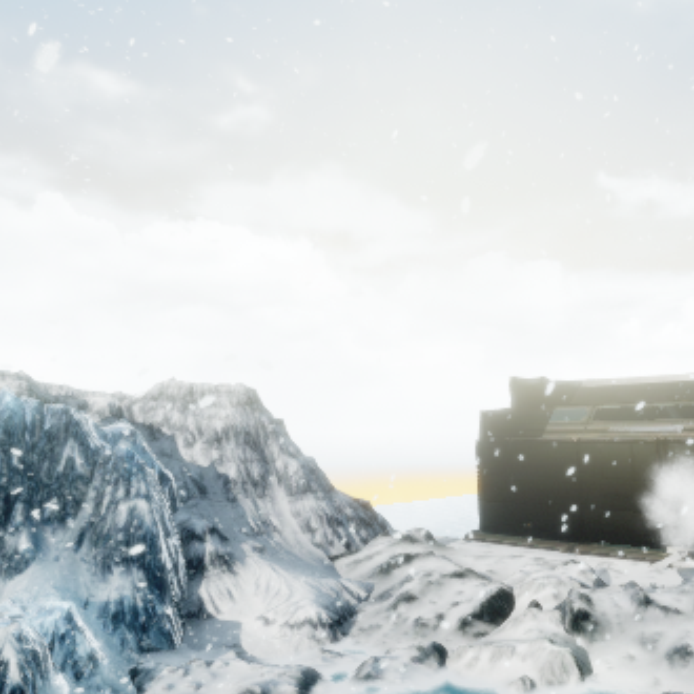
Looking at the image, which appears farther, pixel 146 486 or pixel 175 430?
pixel 175 430

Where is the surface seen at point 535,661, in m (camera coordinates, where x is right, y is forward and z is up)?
(3.27, 12.02, -5.27)

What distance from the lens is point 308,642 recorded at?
14.3 meters

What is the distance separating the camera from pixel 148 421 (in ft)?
71.4

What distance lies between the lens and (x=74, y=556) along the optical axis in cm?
1532

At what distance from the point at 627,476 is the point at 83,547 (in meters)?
13.2

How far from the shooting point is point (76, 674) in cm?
1206

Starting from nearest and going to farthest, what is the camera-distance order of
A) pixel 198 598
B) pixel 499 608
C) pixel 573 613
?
1. pixel 573 613
2. pixel 499 608
3. pixel 198 598

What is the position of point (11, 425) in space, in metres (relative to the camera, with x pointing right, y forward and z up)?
(-7.99, 17.49, -1.78)

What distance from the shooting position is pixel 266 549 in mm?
18184

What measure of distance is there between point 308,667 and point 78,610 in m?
4.54

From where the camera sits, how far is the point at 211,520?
1859 centimetres

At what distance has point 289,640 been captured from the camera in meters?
14.3

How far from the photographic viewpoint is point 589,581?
1469cm

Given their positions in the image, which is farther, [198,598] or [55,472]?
[55,472]

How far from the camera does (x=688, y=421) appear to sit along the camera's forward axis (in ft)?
56.8

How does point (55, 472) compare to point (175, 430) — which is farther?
point (175, 430)

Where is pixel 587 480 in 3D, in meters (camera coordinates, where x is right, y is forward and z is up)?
(6.73, 18.71, -3.63)

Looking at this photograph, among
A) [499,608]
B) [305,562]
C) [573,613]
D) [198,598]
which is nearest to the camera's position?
[573,613]

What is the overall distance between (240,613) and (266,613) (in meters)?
0.62

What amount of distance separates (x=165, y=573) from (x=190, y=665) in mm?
3131

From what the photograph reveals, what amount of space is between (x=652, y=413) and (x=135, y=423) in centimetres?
1766

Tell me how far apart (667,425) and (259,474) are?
452 inches
